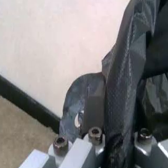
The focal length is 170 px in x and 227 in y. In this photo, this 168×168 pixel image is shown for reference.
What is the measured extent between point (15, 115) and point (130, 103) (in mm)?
552

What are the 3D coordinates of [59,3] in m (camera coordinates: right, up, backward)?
(-0.064, 0.159, -0.463)

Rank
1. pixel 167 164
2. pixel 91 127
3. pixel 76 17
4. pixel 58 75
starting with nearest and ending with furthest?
1. pixel 167 164
2. pixel 91 127
3. pixel 76 17
4. pixel 58 75

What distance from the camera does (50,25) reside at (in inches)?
19.28

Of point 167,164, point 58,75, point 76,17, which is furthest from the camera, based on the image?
point 58,75

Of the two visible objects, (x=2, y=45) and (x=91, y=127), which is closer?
(x=91, y=127)

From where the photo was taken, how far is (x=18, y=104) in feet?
1.98

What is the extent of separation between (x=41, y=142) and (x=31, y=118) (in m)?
0.08

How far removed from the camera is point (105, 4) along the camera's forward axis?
17.07 inches

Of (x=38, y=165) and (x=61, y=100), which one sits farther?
(x=61, y=100)

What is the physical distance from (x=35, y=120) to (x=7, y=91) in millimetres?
120

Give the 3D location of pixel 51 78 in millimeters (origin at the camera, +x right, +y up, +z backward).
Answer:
(-103, 12, -547)

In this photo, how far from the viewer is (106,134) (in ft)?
0.31

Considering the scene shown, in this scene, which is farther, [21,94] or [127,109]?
[21,94]

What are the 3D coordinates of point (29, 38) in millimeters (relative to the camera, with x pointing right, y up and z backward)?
(-158, 99, -518)

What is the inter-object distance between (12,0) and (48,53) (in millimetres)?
143

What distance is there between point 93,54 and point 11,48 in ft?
0.85

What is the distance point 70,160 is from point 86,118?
32mm

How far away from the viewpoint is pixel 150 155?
85 millimetres

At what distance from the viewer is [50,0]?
46.7 cm

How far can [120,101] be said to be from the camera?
93 millimetres

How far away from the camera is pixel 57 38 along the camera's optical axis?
49.7 centimetres

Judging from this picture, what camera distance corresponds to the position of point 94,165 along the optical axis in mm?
86
